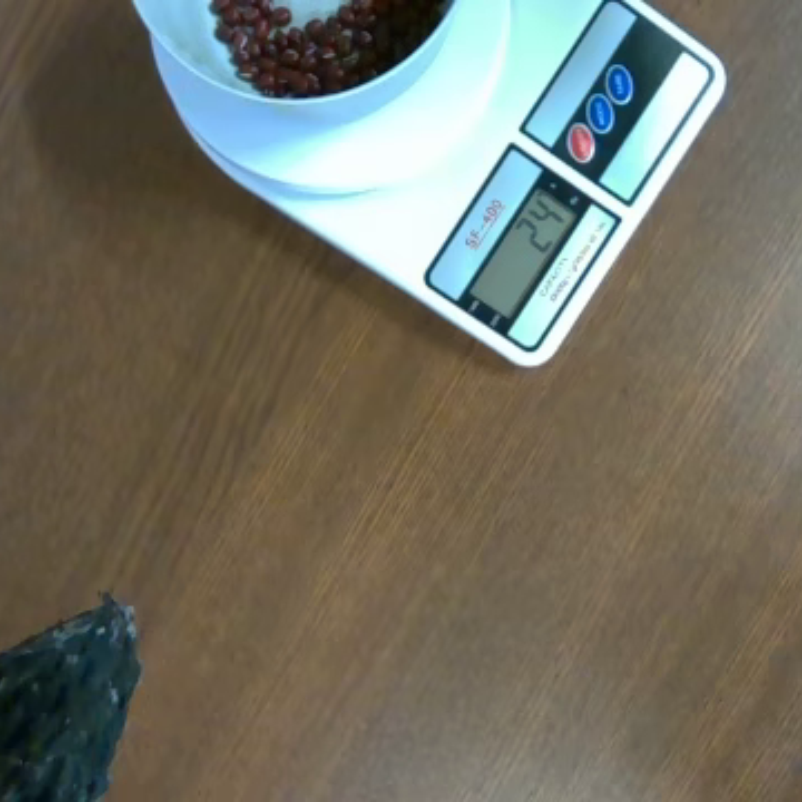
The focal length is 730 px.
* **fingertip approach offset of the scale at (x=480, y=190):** 23.2 cm.
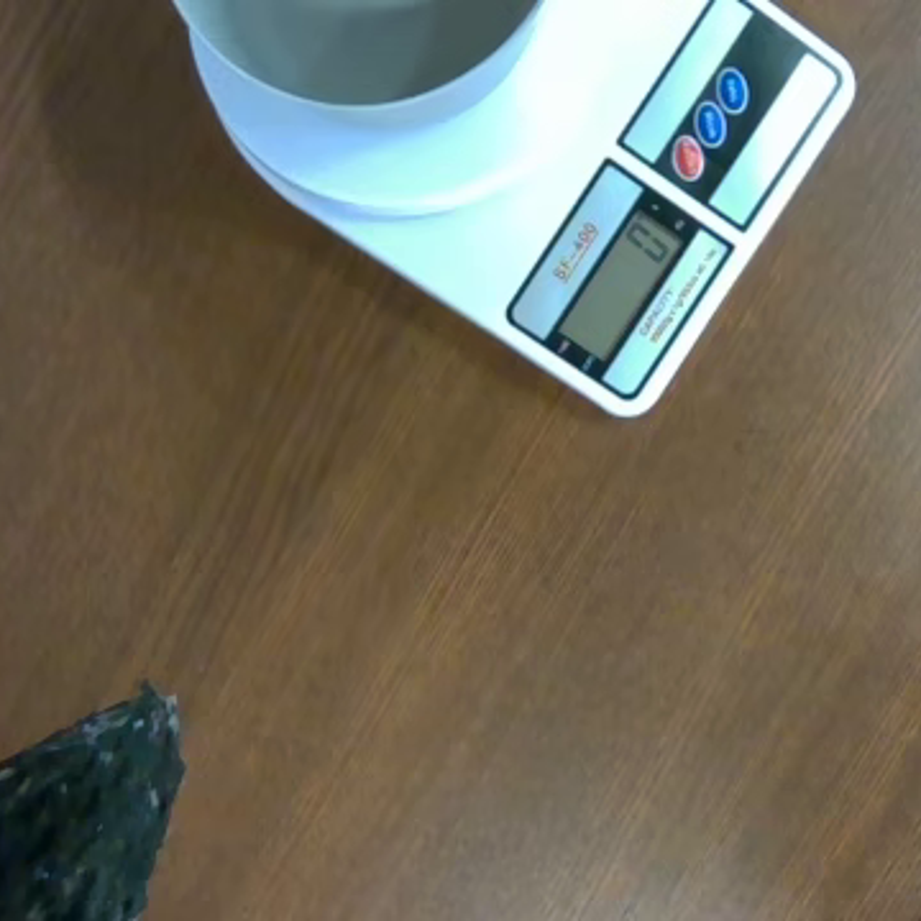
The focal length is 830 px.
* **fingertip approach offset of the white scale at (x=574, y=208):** 23.1 cm.
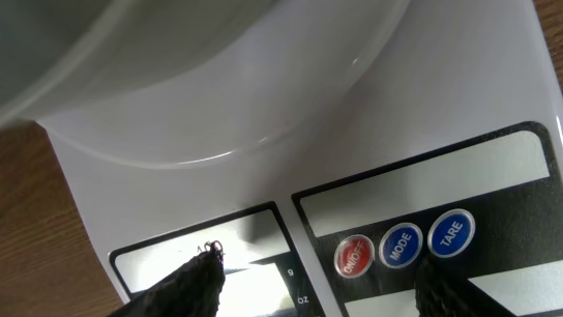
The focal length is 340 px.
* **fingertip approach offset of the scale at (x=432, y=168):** 0.7 cm.
